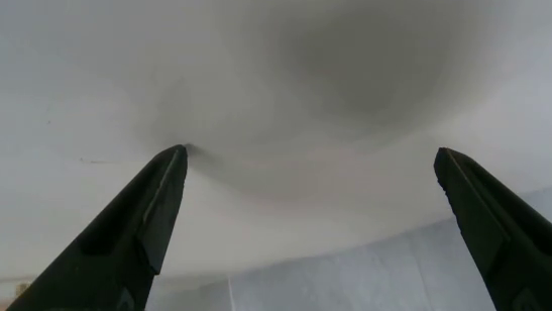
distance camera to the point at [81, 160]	5.4 inches
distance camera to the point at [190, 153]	5.9 inches
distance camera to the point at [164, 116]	4.8 inches
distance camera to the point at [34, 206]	6.7 inches
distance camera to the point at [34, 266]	10.3 inches
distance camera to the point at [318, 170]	7.8 inches
